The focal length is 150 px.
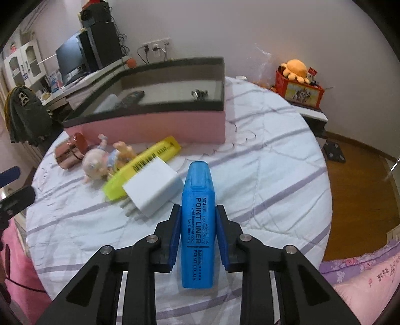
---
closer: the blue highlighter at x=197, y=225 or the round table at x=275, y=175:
the blue highlighter
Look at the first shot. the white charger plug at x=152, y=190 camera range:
13.4 centimeters
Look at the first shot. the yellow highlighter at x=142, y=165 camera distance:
16.1 centimeters
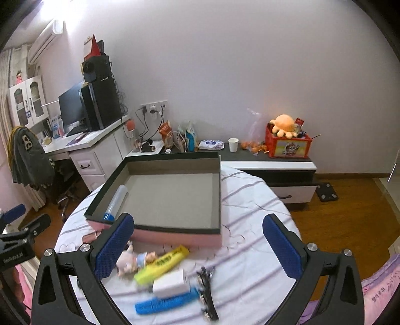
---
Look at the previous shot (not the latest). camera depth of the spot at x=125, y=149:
16.2 centimeters
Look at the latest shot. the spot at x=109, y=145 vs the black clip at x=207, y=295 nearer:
the black clip at x=207, y=295
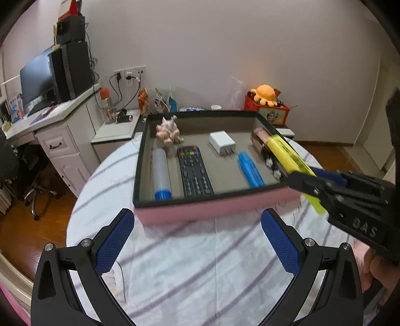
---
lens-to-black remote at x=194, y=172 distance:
25.5 centimeters
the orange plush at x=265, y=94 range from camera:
94.0 centimeters
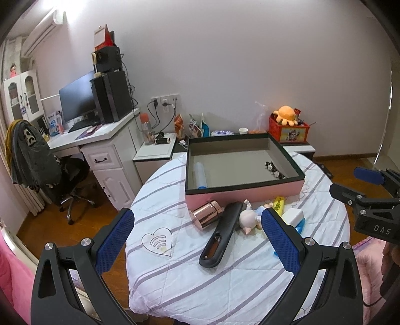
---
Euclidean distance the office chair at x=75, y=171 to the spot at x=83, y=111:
55.1 centimeters
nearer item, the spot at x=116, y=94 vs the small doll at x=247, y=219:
the small doll at x=247, y=219
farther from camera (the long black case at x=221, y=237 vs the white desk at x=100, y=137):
the white desk
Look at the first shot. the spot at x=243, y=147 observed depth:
17.8 centimeters
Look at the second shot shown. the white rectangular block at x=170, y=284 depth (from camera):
16.9 centimeters
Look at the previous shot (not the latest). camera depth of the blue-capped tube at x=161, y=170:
24.7 centimeters
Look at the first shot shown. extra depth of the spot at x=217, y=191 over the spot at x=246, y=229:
2.6 centimeters
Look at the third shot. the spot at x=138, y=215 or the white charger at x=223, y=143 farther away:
the white charger at x=223, y=143
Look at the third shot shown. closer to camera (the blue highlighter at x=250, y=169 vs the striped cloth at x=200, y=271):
the striped cloth
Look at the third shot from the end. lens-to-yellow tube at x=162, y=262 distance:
20.9 centimeters
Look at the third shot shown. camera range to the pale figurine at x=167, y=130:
29.6 centimeters
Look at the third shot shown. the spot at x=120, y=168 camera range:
28.0 centimeters
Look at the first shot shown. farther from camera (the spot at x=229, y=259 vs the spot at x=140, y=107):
the spot at x=140, y=107
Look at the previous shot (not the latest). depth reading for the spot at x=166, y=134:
29.2 centimeters
